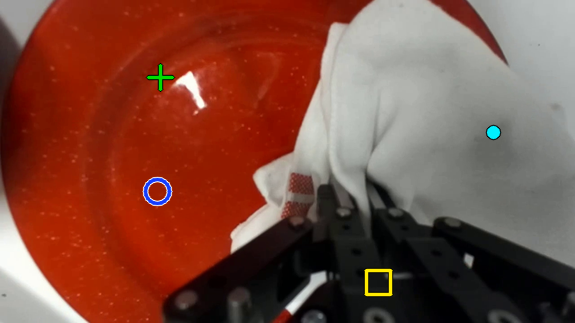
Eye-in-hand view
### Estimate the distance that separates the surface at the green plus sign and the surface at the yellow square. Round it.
14 cm

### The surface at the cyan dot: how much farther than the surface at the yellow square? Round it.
7 cm

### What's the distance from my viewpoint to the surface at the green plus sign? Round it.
17 cm

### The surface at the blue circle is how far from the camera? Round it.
19 cm

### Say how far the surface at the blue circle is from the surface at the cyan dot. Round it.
18 cm

